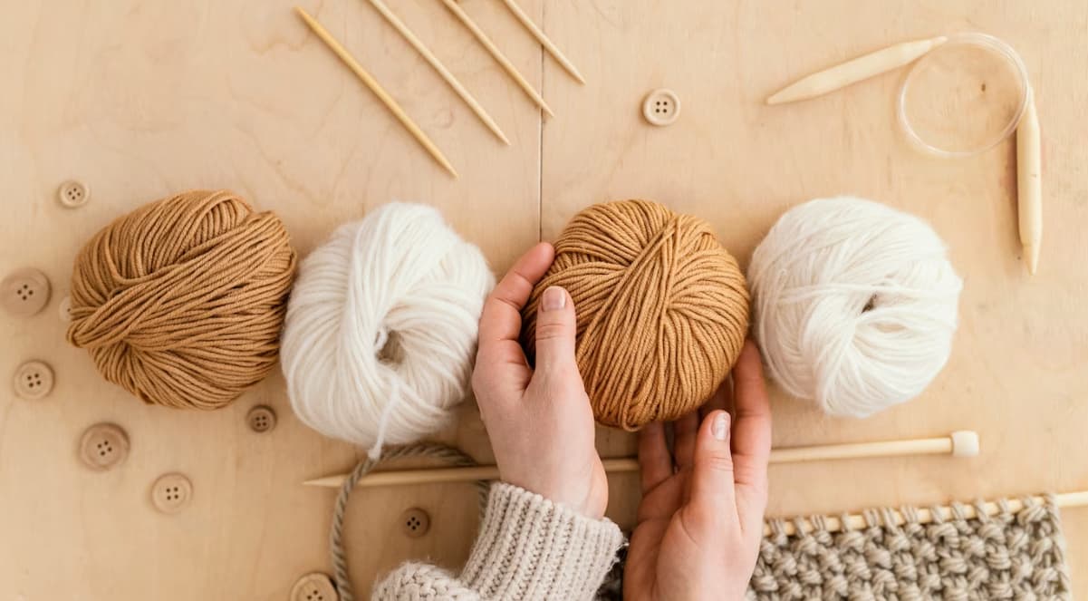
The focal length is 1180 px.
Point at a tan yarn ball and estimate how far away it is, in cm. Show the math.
Pixel: (648, 309)
Edges: (615, 203), (678, 416)
Apparent size = √((678 - 615)² + (416 - 203)²) = 222 px
Real size ≈ 10.4 cm
Distance = focal length · real size / apparent size = 1180 · 10.4 / 222 = 55.3 cm
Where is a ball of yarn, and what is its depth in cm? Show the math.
Pixel: (384, 326)
Edges: (342, 438), (429, 207)
Apparent size = √((429 - 342)² + (438 - 207)²) = 247 px
Real size ≈ 11.6 cm
Distance = focal length · real size / apparent size = 1180 · 11.6 / 247 = 55.4 cm
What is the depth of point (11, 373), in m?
0.613
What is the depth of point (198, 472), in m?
0.613
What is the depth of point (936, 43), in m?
0.619
